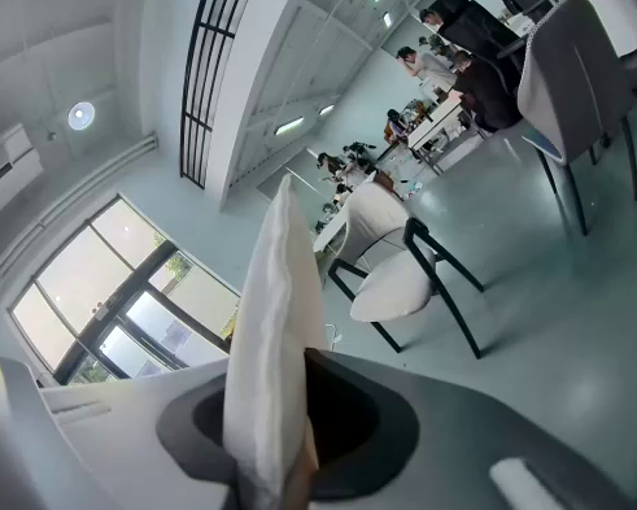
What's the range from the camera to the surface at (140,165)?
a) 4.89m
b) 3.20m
b
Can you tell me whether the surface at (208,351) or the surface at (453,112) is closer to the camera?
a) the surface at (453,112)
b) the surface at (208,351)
a
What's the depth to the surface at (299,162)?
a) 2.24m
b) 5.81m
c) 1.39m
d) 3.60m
b
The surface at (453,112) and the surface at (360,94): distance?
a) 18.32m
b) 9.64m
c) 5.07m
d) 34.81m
c
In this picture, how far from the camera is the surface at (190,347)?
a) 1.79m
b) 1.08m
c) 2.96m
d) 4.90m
c
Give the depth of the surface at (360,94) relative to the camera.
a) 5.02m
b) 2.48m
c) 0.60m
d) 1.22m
a
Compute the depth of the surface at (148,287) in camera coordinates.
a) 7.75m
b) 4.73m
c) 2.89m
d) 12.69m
c
